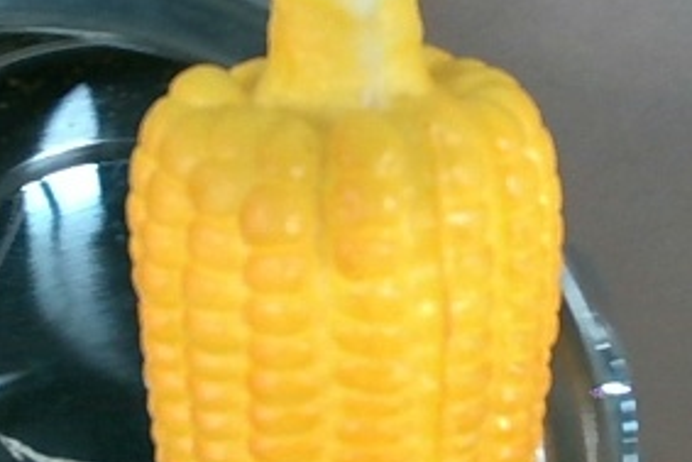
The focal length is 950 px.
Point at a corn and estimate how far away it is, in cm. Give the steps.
Pixel: (350, 343)
Endpoints: (133, 261), (563, 261)
Size in the image = 563 − 133 = 430 px
Actual size ≈ 4.9 cm
Depth = focal length × actual size ÷ size in the image = 950 × 4.9 ÷ 430 = 10.8 cm
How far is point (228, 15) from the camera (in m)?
0.167
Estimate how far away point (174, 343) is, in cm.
10.5
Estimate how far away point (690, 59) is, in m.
0.304
